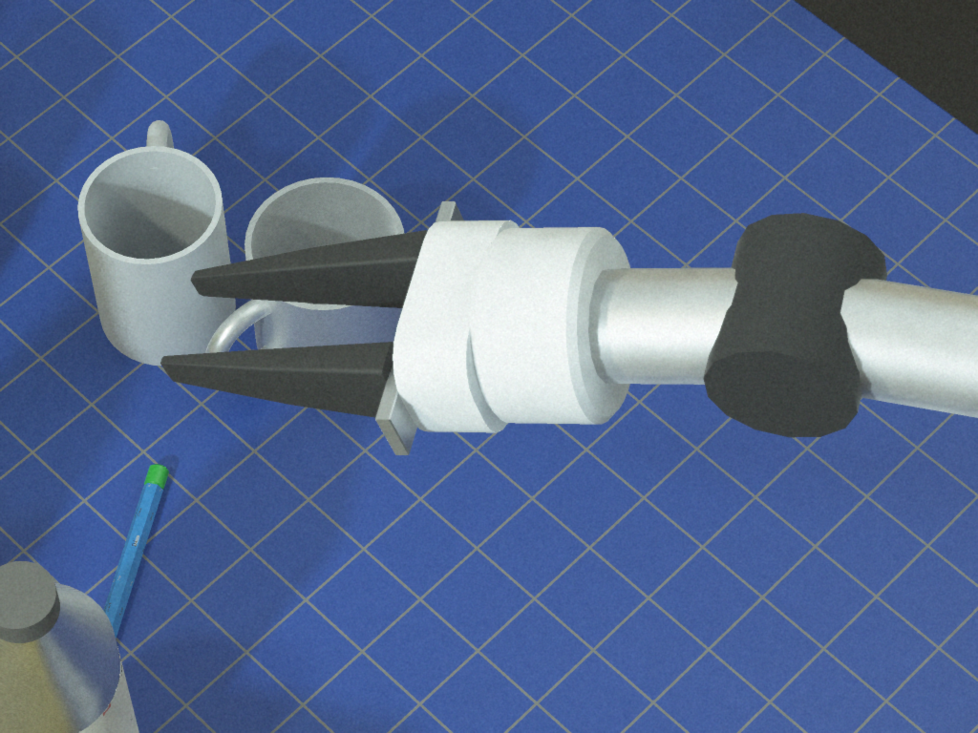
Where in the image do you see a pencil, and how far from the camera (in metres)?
[135,544], 1.277 metres

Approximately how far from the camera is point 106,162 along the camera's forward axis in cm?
129.2

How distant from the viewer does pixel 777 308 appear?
3.049ft

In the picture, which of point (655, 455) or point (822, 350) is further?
point (655, 455)

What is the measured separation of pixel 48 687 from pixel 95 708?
1.10 inches

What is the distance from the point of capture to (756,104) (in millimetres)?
1425

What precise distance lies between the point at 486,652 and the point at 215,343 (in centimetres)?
19.1

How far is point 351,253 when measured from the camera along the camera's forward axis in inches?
40.33

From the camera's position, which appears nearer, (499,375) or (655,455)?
(499,375)

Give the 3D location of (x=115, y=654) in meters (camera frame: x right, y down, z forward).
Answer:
(-0.154, 0.118, 1.122)

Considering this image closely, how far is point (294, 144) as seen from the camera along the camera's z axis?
1409 mm

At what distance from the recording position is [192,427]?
4.333 feet

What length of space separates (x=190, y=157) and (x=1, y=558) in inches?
8.25

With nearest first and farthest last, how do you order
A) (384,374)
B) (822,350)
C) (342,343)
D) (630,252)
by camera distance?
(822,350)
(384,374)
(342,343)
(630,252)

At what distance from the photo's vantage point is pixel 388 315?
129.3 cm

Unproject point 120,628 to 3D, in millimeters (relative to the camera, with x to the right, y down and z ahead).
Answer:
(-171, 122, 1264)

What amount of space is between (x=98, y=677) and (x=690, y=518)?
1.047 feet

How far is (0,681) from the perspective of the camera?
109.7cm
